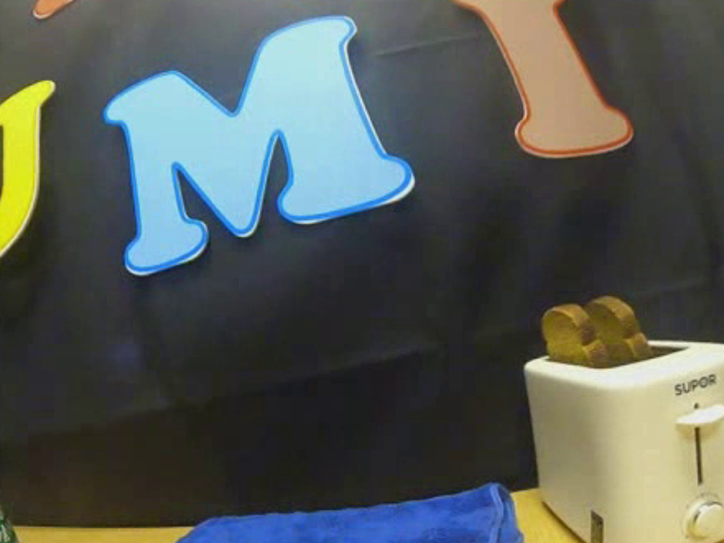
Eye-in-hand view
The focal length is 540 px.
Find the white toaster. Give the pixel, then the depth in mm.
(637, 448), 294 mm
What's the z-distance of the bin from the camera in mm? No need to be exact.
I can't spot any bin.
